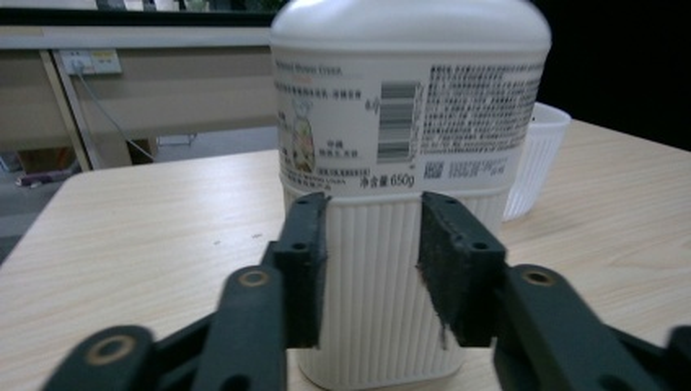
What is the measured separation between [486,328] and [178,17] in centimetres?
109.0

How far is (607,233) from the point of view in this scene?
330 millimetres

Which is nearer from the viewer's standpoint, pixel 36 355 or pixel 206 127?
pixel 36 355

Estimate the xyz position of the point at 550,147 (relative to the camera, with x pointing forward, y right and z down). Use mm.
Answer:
(300, 175, -42)

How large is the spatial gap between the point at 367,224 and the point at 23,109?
5.748 feet

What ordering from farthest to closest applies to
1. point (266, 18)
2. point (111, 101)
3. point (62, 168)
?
1. point (62, 168)
2. point (111, 101)
3. point (266, 18)

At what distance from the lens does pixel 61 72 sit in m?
1.30

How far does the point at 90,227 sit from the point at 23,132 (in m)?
1.49

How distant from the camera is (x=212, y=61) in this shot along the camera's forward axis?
1.45m

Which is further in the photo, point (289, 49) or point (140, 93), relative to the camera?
point (140, 93)

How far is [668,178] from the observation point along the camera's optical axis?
457 millimetres

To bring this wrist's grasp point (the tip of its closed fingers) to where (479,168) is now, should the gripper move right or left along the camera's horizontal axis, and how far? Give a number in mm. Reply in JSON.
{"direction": "right", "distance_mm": 40}

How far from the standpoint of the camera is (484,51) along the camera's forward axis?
110 mm

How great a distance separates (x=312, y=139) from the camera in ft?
0.40

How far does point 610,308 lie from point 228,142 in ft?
7.93

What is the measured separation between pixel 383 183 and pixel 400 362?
9.7 centimetres

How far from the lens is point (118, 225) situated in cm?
32.0

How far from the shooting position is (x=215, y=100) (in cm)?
152.7

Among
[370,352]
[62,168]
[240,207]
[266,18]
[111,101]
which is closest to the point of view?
[370,352]

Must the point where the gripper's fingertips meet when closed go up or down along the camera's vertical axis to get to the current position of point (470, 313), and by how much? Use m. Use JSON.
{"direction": "down", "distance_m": 0.019}

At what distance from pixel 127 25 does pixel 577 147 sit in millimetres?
1044

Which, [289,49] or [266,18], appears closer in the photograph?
[289,49]

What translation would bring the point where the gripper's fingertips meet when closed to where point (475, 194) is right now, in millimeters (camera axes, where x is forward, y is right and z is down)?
(10, 36, -8)

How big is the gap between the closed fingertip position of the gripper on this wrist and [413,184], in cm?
2.1

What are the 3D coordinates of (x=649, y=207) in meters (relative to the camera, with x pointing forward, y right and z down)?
(0.381, 0.330, 0.012)

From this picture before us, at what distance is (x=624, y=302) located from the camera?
24.8 centimetres

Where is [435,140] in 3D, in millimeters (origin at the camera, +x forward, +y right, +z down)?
(123, 31, -19)
